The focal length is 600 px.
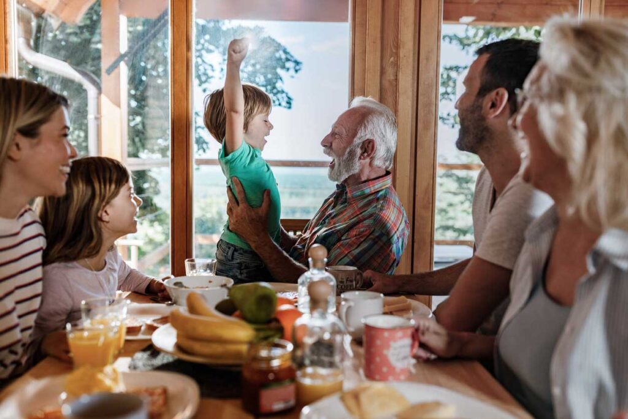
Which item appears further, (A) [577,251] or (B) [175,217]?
(B) [175,217]

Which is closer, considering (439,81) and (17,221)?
(17,221)

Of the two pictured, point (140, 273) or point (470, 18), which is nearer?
point (140, 273)

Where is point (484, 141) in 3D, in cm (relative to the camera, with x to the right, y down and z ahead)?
(50, -20, 175)

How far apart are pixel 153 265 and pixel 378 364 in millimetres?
2143

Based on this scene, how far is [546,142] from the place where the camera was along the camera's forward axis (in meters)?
1.17

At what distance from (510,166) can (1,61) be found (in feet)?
8.15

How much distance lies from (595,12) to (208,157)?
2.05 metres

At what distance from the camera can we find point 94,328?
112 cm

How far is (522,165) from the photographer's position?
1.48 m

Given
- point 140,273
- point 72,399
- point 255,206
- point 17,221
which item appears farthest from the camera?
point 255,206

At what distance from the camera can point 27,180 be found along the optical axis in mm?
1445

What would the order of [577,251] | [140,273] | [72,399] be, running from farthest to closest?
[140,273]
[577,251]
[72,399]

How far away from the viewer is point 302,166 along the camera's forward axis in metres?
3.07

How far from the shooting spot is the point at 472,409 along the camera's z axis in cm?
97

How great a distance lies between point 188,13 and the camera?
2895 mm

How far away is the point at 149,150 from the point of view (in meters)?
3.00

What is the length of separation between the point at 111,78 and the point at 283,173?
973 mm

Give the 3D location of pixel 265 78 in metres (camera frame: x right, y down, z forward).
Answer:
(-0.24, -0.66, 2.99)

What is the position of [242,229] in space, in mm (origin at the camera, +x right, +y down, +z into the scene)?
(-304, 86, 2529)

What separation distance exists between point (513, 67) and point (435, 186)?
129 centimetres

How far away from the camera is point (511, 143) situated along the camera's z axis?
171 centimetres

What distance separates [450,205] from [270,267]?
1072 mm
